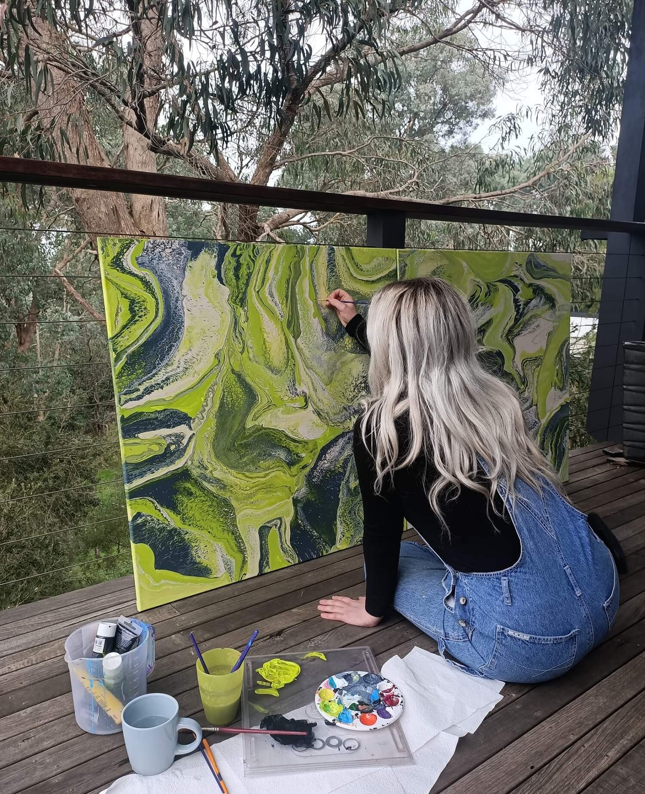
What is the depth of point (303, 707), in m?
1.215
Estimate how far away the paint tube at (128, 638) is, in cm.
132.8
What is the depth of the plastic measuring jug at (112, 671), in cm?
125.7
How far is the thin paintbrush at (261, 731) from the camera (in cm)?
122.4
